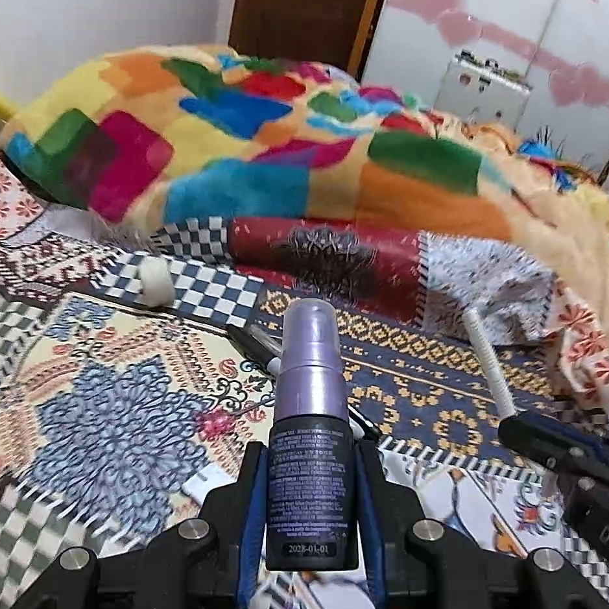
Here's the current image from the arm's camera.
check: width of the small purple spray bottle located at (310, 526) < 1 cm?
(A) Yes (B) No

(B)

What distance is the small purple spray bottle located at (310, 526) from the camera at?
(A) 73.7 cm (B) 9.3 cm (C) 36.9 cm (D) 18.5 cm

(B)

